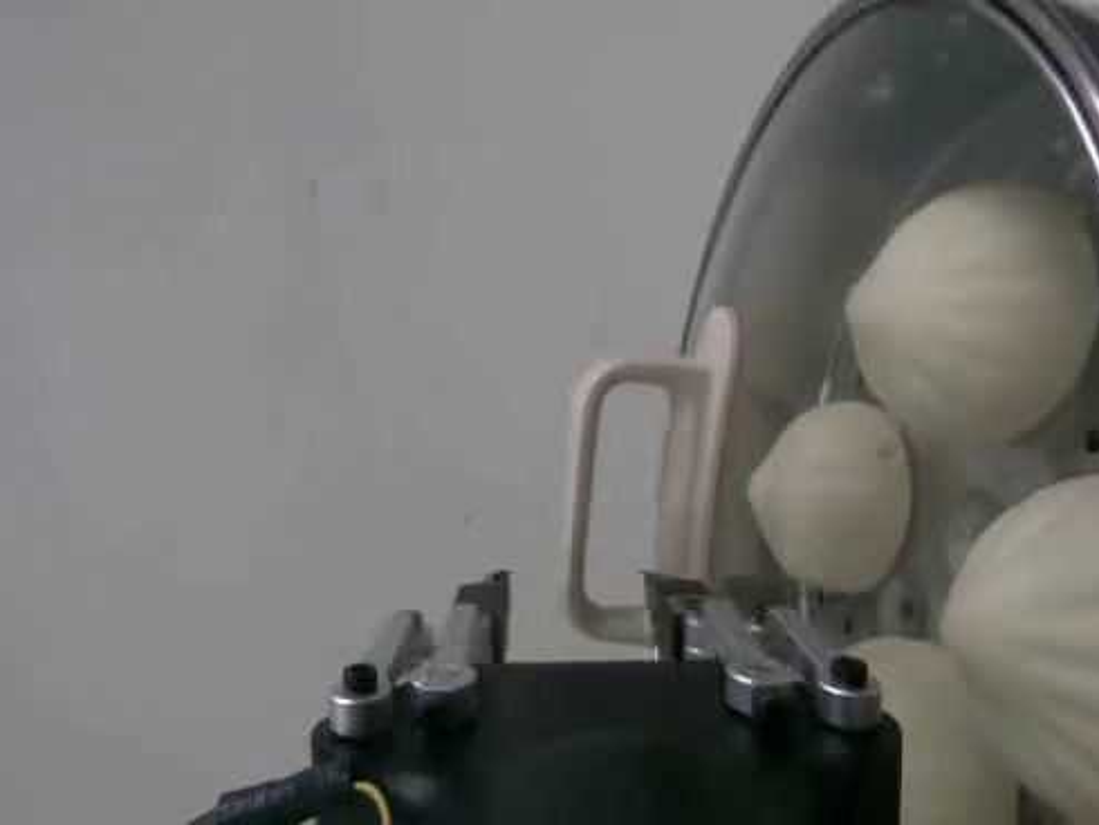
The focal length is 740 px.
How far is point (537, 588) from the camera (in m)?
0.561
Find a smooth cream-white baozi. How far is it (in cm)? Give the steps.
Pixel: (828, 492)
Edges: (828, 404), (828, 588)
Apparent span = 588 - 404 = 184 px
True span ≈ 7.3 cm
Depth = focal length * true span / apparent span = 740 * 7.3 / 184 = 29.4 cm
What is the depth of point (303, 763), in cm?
56.4
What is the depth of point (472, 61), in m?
0.516
